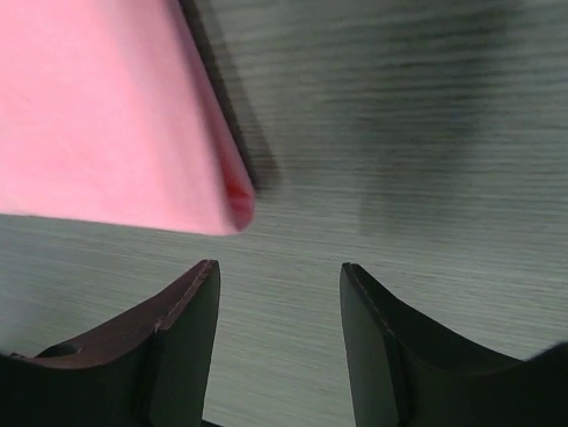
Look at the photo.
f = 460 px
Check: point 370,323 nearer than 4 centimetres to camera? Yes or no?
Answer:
no
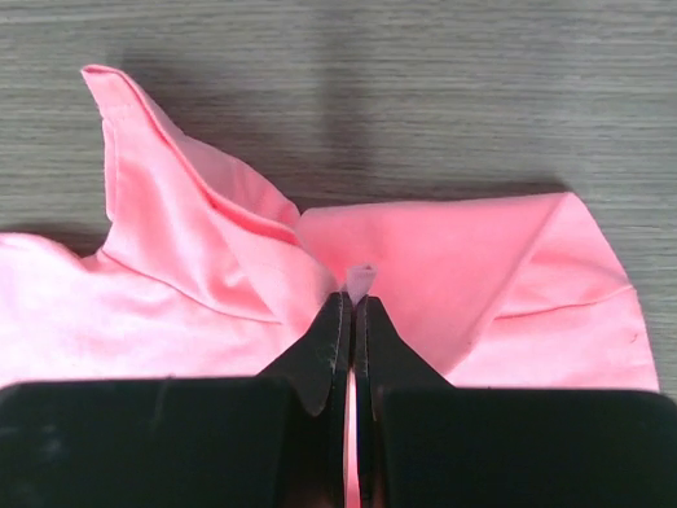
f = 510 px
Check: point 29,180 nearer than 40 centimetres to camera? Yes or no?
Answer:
yes
